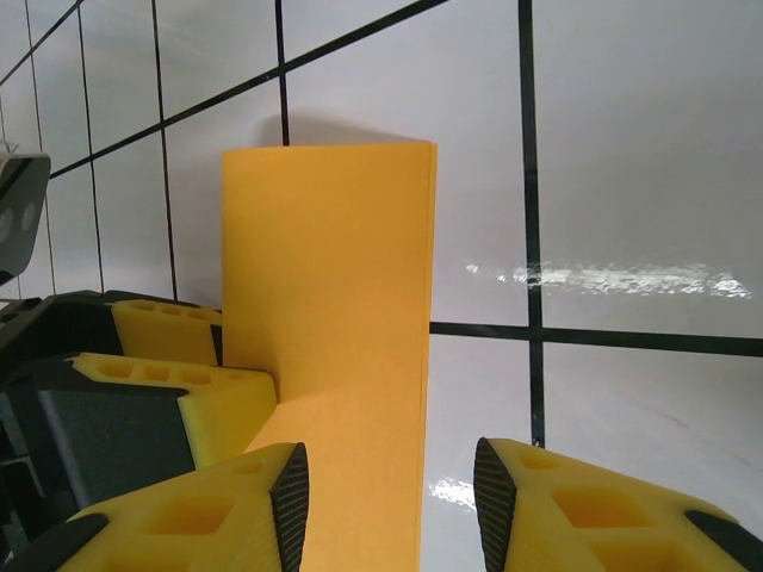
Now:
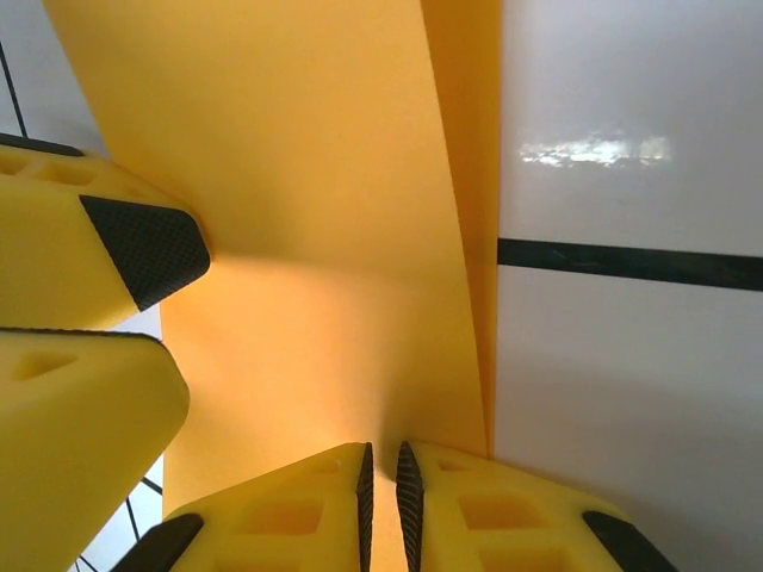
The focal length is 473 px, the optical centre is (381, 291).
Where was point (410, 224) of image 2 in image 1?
[379, 315]
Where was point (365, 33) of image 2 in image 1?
[361, 234]
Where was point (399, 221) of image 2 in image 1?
[375, 314]
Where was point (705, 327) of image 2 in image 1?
[489, 354]
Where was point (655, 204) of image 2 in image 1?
[466, 305]
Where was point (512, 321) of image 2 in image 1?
[422, 359]
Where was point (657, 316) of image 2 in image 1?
[473, 351]
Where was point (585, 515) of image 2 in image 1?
on the gripper
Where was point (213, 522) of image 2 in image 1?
on the gripper
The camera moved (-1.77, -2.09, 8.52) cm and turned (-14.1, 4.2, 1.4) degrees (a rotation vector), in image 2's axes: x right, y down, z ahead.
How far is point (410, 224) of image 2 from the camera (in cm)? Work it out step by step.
Same point in image 1: (379, 315)
Lens distortion: small
Corrected for the turn = (379, 315) rotated by (14.1, -4.2, -1.4) degrees = (343, 198)
Parallax in x = 343 − 410 = -67 px
Pixels from centre = 343 − 381 = -38 px
Depth = (focal length × move right − pixels from centre × move ahead) ÷ parallax = (473 × (-1.77) − (-38) × 8.52) ÷ (-67) = (-837.21 − (-323.76)) ÷ (-67) = -513.45 ÷ (-67) = 7.7 cm
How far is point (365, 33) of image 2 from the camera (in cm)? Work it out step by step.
Same point in image 1: (361, 234)
Lens distortion: small
Corrected for the turn = (361, 234) rotated by (14.1, -4.2, -1.4) degrees = (321, 110)
Parallax in y = 110 − 33 = 77 px
Pixels from centre = 110 − 291 = -181 px
Depth = (focal length × move down − pixels from centre × move ahead) ÷ parallax = (473 × (-2.09) − (-181) × 8.52) ÷ 77 = (-988.57 − (-1542.12)) ÷ 77 = 553.55 ÷ 77 = 7.2 cm
